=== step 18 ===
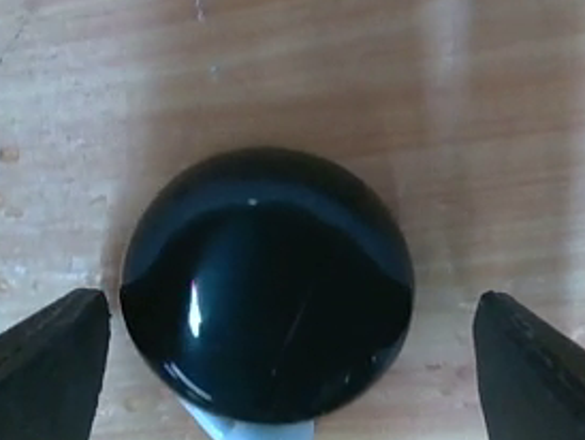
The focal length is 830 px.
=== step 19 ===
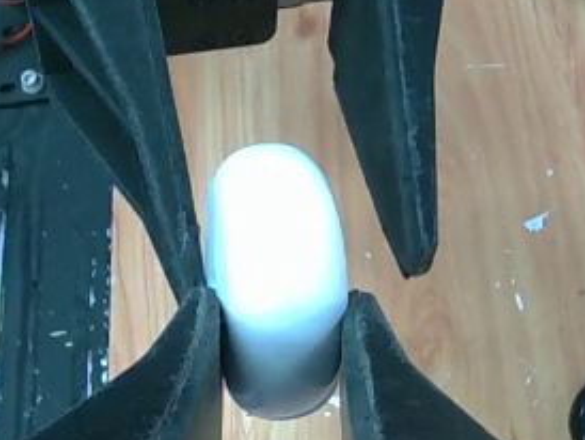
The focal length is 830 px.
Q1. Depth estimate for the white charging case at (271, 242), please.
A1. Roughly 13 cm.

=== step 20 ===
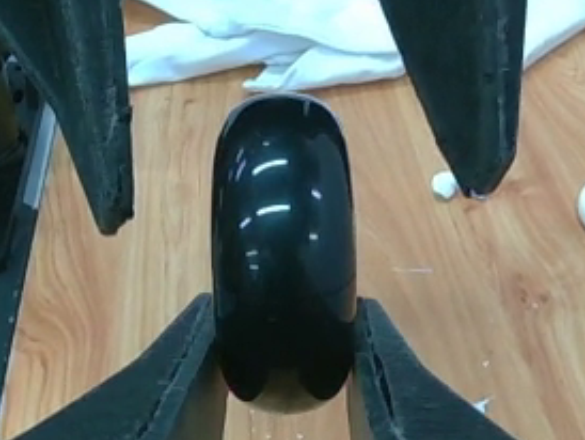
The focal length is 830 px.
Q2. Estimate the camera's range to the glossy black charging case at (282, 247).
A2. Roughly 11 cm.

